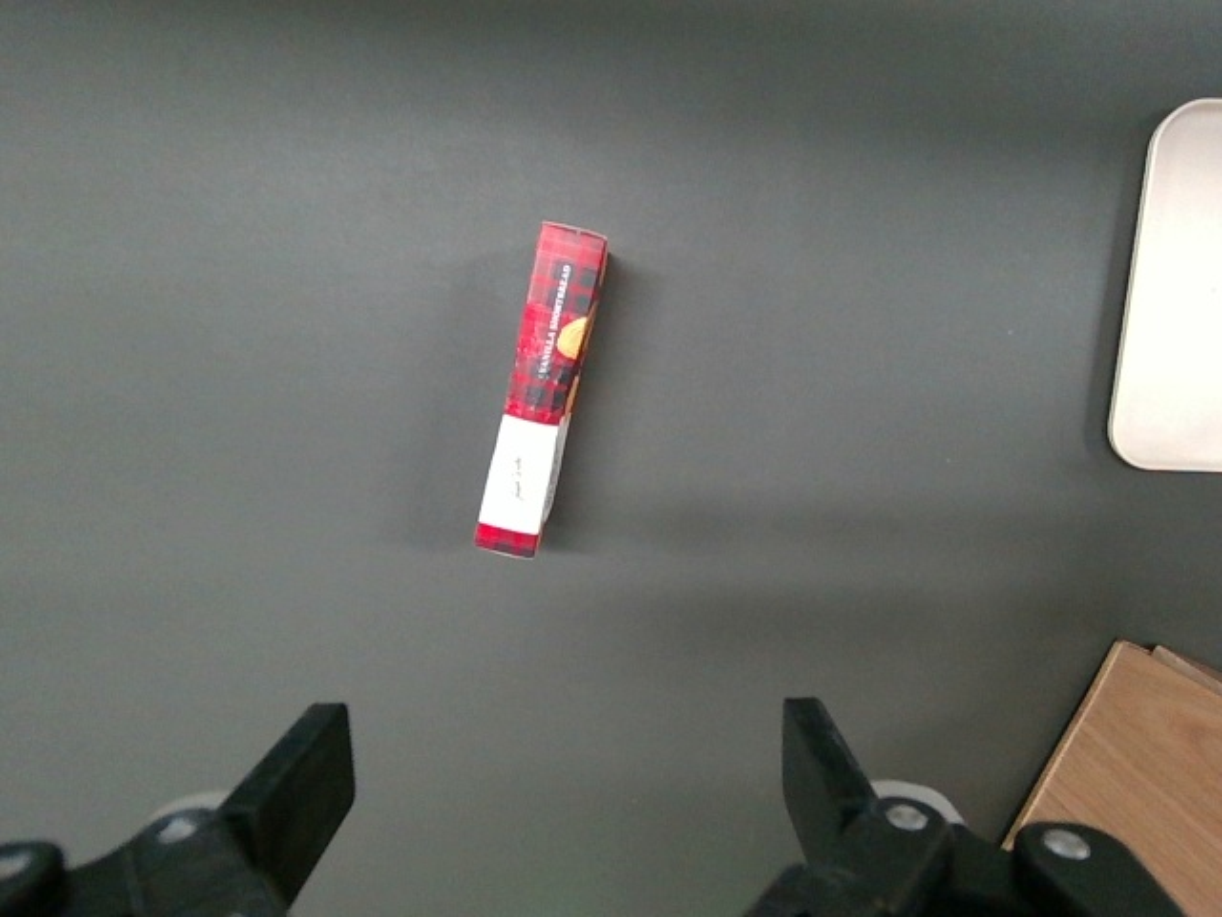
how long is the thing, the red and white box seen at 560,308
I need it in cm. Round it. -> 22 cm
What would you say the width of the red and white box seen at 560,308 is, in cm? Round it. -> 4 cm
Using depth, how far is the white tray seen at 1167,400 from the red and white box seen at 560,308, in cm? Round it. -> 47 cm
